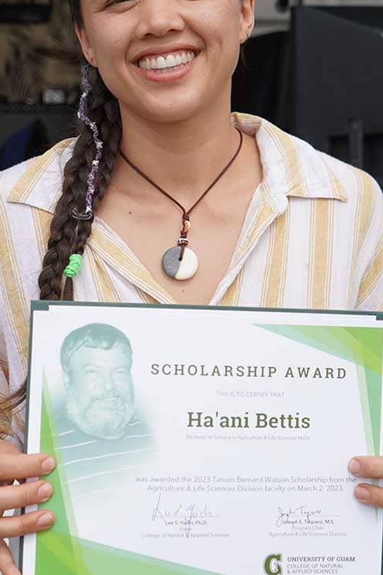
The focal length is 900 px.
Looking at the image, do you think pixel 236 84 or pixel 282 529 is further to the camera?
pixel 236 84

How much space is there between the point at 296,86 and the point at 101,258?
1524 mm

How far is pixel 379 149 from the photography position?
93.0 inches

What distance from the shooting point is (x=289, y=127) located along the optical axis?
7.76ft

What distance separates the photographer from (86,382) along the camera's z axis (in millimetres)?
782

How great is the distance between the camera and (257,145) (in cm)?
103

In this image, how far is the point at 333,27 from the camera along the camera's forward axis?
7.36ft

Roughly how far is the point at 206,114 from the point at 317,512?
415mm

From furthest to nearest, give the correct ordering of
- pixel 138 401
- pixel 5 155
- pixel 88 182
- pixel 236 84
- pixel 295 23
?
pixel 5 155 > pixel 236 84 > pixel 295 23 > pixel 88 182 > pixel 138 401

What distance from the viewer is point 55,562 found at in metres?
0.78

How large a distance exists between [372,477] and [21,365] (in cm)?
36

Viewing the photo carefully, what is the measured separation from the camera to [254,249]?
0.92 metres

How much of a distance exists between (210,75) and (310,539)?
1.49ft

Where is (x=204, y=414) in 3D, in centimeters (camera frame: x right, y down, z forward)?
(1, 11, 80)

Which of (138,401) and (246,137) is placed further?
(246,137)

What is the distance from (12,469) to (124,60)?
41 centimetres

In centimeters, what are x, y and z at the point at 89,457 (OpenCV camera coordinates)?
(-9, 15, 78)

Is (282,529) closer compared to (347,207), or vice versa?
(282,529)

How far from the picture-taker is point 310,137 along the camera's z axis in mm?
2332

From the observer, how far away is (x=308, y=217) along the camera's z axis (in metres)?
0.94

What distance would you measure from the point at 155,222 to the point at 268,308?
211 millimetres

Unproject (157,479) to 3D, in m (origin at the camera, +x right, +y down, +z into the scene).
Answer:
(-0.03, 0.17, 0.79)

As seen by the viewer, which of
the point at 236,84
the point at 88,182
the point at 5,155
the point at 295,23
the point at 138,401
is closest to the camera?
the point at 138,401
